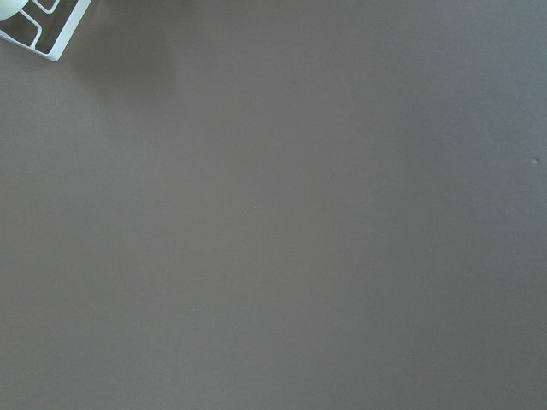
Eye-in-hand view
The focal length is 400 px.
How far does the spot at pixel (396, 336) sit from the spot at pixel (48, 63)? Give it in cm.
45.5 cm.
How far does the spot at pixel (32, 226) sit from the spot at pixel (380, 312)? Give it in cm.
35.9 cm.
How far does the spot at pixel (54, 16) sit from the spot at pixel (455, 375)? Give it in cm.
53.2 cm.
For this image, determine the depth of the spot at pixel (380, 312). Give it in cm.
35.6 cm.
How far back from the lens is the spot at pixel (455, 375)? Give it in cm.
34.2 cm.
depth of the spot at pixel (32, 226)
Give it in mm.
412 mm.
